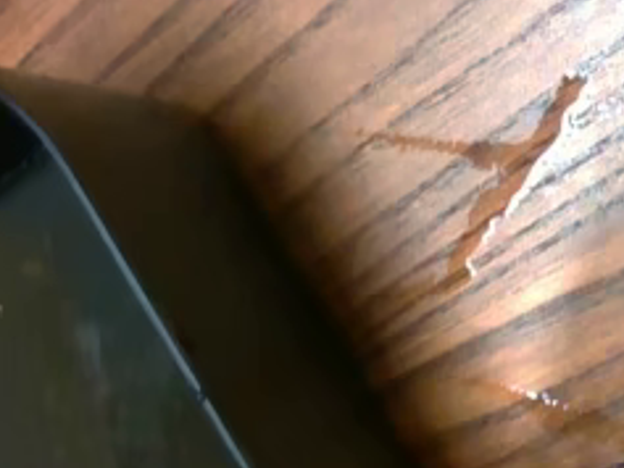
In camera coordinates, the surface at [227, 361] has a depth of 0.115 m.
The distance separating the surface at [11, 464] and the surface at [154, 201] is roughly 0.083 m.
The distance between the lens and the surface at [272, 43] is 0.140 m.
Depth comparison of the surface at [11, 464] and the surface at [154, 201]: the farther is the surface at [11, 464].
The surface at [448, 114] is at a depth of 0.128 m.
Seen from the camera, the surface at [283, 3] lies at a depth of 0.138 m.
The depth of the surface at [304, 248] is 0.145 m.
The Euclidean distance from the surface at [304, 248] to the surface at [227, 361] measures 0.034 m.
